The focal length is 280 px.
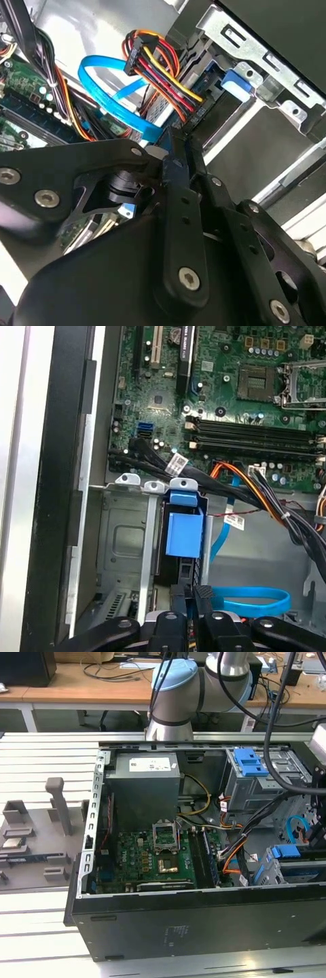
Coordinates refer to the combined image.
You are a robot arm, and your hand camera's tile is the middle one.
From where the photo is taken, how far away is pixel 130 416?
31.3 cm

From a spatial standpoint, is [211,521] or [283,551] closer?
[211,521]

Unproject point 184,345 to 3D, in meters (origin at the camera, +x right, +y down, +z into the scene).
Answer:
(0.019, -0.128, 0.247)

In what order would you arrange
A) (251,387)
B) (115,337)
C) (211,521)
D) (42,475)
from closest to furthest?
1. (42,475)
2. (211,521)
3. (115,337)
4. (251,387)

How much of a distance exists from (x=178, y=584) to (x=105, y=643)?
8.2 centimetres

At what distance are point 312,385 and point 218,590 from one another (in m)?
0.271

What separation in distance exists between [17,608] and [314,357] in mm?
453

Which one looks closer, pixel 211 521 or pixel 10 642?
pixel 211 521

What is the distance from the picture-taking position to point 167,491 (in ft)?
0.567

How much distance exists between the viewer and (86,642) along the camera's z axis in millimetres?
96

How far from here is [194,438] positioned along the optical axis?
0.300 metres

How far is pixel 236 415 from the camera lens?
31.5 cm

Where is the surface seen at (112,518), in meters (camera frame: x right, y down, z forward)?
(-0.058, 0.033, 0.325)

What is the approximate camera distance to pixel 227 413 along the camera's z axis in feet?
1.034

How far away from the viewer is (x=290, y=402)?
0.309 m

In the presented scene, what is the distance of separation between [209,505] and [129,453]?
0.098 m

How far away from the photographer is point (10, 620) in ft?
1.076
